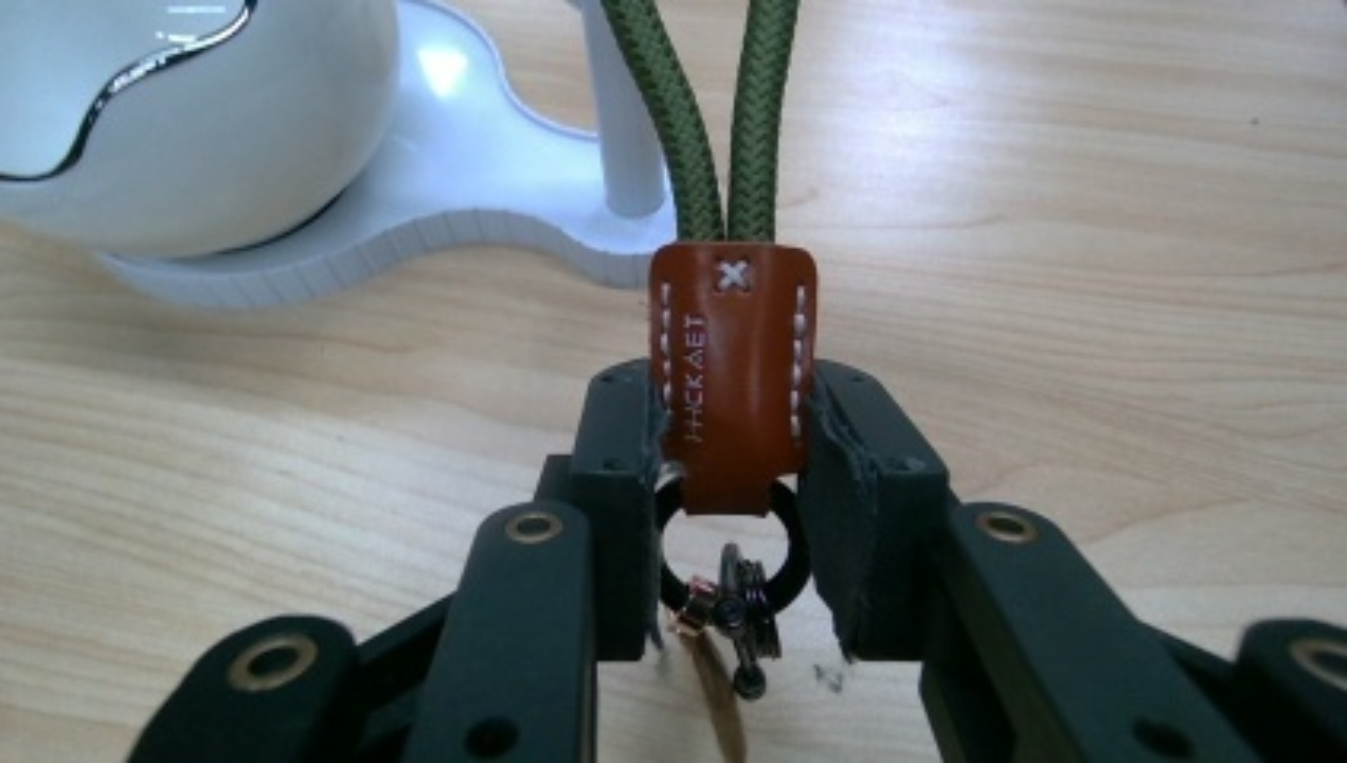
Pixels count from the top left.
Query: I'd like the distance from the camera to the brown tag at 732,290. Use millimeters.
Result: 91 mm.
Query: How much is the width of the brown tag at 732,290 (millimeters)?
Result: 21 mm.
Query: What's the end-to-end length of the brown tag at 732,290 (millimeters)?
Result: 37 mm.
